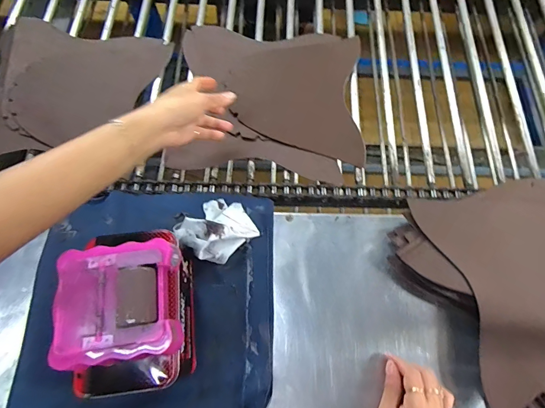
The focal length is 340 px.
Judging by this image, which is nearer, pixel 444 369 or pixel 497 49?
pixel 444 369

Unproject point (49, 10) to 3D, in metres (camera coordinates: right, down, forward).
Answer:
(-0.429, -0.375, 0.689)

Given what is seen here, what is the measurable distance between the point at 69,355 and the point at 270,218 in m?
0.277

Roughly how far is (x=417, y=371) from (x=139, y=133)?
40.6 centimetres

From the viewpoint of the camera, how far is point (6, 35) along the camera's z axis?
25.61 inches

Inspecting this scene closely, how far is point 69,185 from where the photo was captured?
34.7 centimetres

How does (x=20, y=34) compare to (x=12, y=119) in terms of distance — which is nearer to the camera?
(x=12, y=119)

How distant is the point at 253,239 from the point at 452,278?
262 millimetres

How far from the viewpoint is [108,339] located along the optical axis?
0.317 m

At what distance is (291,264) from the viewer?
1.537 ft

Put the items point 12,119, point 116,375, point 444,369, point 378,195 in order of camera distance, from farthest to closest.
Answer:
point 12,119 > point 378,195 > point 444,369 > point 116,375

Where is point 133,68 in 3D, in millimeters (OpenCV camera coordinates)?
(-247, -244, 631)

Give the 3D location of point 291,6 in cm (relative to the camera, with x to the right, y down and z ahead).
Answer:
(3.8, -38.8, 67.6)

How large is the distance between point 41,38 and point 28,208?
0.477 meters

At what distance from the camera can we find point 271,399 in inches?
16.30

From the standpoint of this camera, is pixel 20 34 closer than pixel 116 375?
No

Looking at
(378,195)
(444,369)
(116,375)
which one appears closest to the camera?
(116,375)

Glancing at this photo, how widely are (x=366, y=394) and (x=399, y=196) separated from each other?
28.1cm

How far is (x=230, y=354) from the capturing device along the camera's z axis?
42.6 centimetres

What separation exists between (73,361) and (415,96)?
0.610 m

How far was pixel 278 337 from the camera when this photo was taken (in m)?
0.437

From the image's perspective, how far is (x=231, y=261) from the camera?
1.535 ft

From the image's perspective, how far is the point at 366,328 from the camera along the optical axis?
441 millimetres
